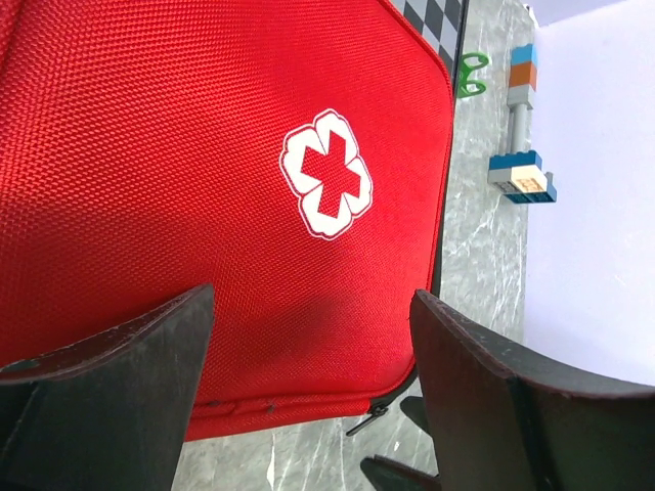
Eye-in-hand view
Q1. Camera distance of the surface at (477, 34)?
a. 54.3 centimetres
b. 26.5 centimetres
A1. a

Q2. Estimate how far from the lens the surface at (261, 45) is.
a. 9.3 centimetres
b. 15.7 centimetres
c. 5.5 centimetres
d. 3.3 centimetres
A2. b

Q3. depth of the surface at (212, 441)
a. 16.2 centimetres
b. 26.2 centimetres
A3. b

